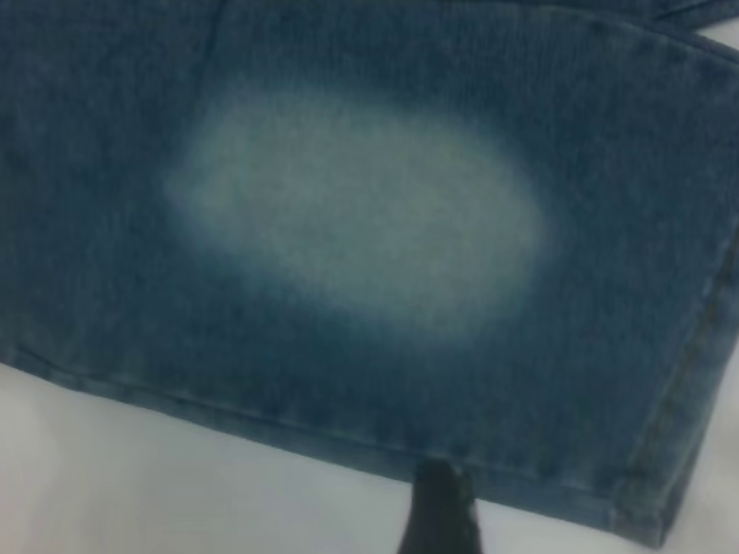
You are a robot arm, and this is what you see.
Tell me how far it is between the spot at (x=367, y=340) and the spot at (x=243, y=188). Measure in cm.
Approx. 9.8 cm.

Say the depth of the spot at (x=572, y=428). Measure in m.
Approx. 0.353 m.

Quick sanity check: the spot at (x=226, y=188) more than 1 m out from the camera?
No.

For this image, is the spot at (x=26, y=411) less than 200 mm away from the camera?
No.

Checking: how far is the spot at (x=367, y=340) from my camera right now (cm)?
Approx. 38.6 cm.

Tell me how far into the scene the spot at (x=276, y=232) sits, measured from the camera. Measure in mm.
Approx. 408 mm.

